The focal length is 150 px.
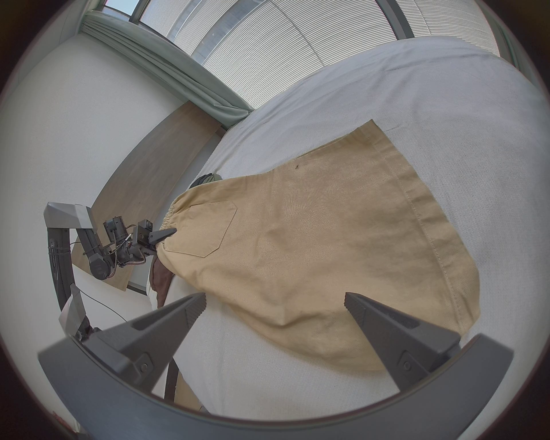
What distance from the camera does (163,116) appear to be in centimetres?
85.3

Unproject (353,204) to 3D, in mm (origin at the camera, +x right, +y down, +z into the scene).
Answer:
(86, -18, 149)

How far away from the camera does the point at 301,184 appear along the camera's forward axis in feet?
0.70

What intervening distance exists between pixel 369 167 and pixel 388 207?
61 mm

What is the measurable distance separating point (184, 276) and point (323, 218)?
0.22m

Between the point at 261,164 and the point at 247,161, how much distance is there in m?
0.10

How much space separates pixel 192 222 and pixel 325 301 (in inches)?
11.10

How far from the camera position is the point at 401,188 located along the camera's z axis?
119 millimetres

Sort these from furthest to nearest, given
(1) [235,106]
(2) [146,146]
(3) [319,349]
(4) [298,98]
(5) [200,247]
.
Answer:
(1) [235,106]
(2) [146,146]
(4) [298,98]
(5) [200,247]
(3) [319,349]

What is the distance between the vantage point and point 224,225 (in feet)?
0.83

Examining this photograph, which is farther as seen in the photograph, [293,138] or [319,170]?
[293,138]

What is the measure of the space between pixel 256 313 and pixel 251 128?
75.2 cm

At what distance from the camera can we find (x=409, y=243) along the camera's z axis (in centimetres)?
9.7

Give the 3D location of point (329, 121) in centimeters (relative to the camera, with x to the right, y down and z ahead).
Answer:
(11.4, -20.1, 25.7)

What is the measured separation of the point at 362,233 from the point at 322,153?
0.15 m

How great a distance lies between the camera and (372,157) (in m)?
0.16

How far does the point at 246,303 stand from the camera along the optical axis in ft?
0.51

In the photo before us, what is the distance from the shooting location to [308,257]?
0.498 feet

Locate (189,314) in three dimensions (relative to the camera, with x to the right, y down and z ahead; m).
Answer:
(-0.048, 0.053, 0.069)

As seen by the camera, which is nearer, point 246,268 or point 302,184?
point 246,268

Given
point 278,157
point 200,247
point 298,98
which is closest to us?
point 200,247

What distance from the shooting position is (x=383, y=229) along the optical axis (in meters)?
0.12

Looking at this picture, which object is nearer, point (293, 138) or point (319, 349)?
point (319, 349)
